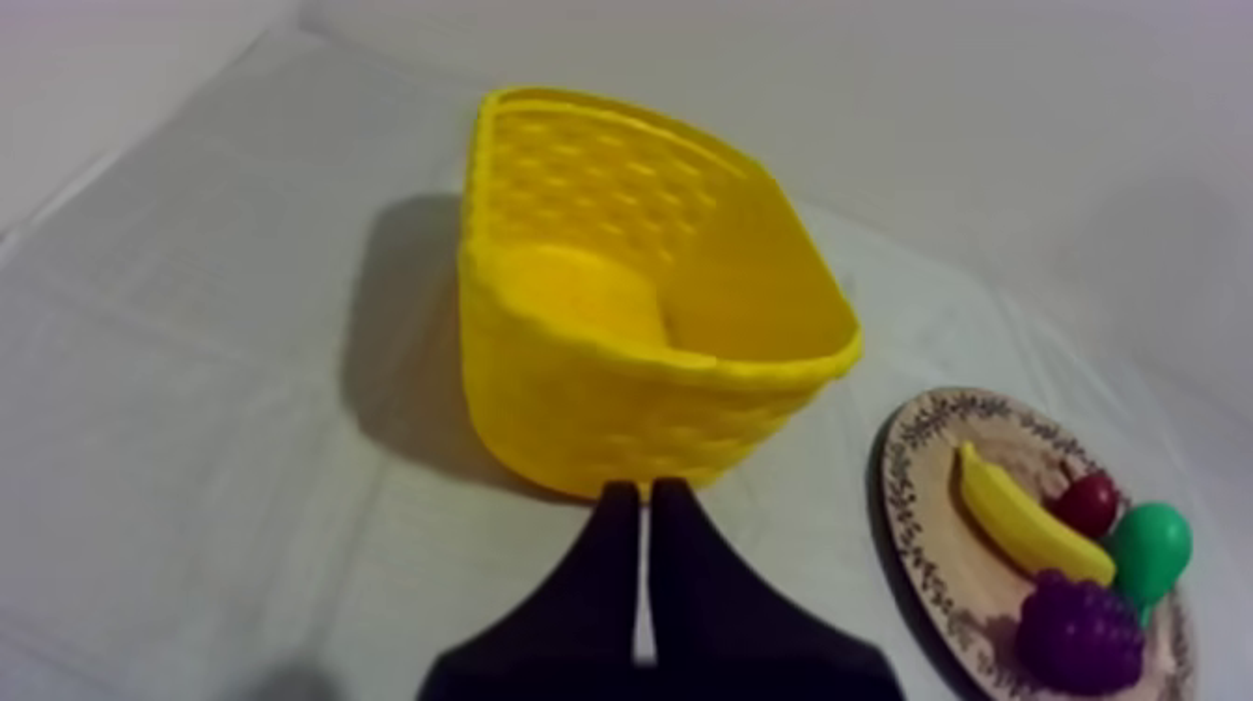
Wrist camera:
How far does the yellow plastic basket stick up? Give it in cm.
11 cm.
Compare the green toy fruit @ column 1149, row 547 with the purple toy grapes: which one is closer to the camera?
The purple toy grapes.
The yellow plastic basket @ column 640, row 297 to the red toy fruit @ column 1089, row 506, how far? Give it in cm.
37 cm.
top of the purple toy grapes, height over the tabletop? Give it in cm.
7 cm.
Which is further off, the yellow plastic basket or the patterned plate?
The yellow plastic basket.
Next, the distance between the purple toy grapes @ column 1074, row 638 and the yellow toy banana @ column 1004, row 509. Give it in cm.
12 cm.
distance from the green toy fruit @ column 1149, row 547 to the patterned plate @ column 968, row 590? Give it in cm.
18 cm.
